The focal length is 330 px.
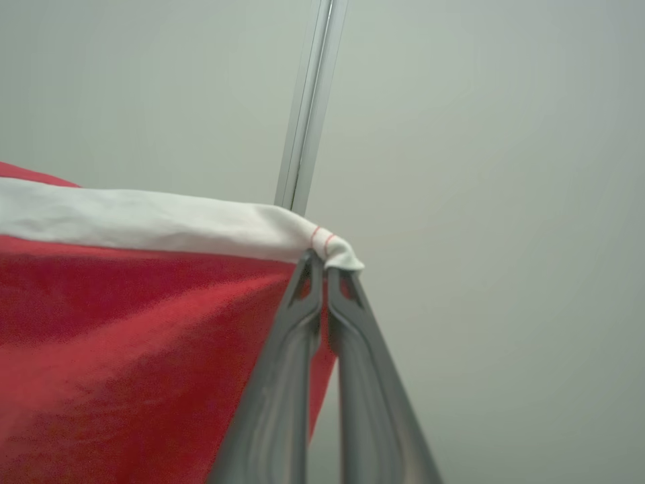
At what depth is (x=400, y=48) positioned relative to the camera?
24.98 inches

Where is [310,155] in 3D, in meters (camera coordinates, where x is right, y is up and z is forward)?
(-0.025, 0.179, 0.686)

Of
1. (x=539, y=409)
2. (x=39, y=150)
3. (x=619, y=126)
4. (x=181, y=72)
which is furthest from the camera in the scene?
(x=39, y=150)

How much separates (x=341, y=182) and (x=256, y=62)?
1.006 feet

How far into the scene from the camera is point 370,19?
0.642 m

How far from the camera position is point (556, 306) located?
61.7cm

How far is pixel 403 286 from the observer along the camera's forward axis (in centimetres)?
67.5

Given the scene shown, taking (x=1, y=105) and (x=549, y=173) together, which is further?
(x=1, y=105)

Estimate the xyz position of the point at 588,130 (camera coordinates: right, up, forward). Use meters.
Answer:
(0.478, 0.200, 0.574)

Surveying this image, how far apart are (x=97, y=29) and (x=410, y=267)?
877mm

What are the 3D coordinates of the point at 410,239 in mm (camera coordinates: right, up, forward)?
(175, 5, 663)

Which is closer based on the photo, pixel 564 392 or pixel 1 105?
pixel 564 392

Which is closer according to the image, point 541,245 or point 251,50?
point 541,245

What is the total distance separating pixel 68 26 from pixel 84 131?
246 millimetres

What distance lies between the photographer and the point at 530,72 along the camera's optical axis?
1.922 feet

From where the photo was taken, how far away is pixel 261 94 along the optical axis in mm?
692

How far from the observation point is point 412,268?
0.668m

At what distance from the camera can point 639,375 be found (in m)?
0.594

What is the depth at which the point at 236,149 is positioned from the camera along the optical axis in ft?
2.336

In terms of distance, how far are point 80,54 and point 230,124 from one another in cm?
41.1

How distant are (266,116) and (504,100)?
464 mm

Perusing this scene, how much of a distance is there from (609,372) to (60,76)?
1343 mm

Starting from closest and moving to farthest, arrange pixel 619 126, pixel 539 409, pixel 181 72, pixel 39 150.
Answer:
pixel 619 126 → pixel 539 409 → pixel 181 72 → pixel 39 150
